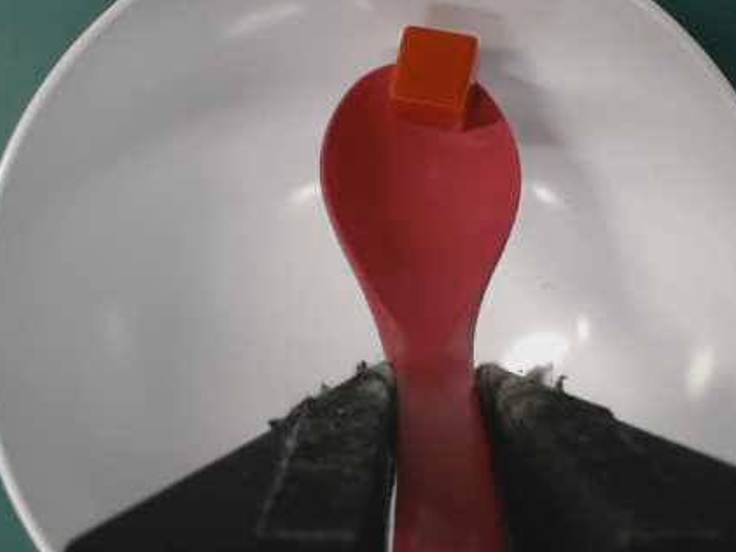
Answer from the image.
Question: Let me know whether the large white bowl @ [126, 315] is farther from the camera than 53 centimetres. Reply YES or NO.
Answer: NO

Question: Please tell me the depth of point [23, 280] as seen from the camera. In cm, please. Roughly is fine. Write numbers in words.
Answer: twenty-three centimetres

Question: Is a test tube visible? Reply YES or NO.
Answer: NO

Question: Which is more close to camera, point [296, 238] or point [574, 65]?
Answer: point [574, 65]

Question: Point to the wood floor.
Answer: not in this picture

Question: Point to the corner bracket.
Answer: not in frame

